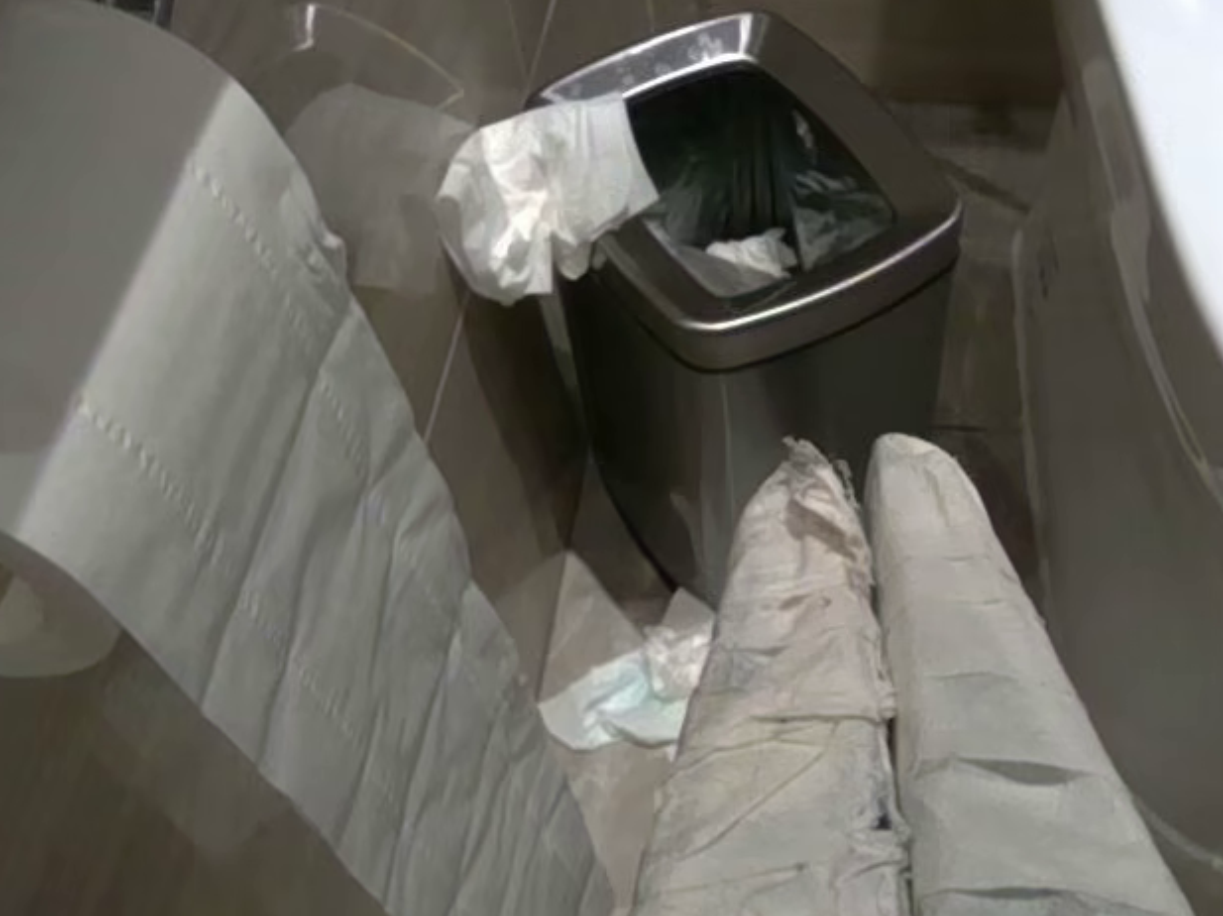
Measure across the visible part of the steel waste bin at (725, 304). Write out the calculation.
True size ≈ 21.4 cm
Edges: (565, 322), (951, 279)
Apparent size = √((951 - 565)² + (322 - 279)²) = 388 px
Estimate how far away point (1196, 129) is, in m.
0.51
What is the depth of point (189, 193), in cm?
22.5
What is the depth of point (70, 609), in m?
0.20
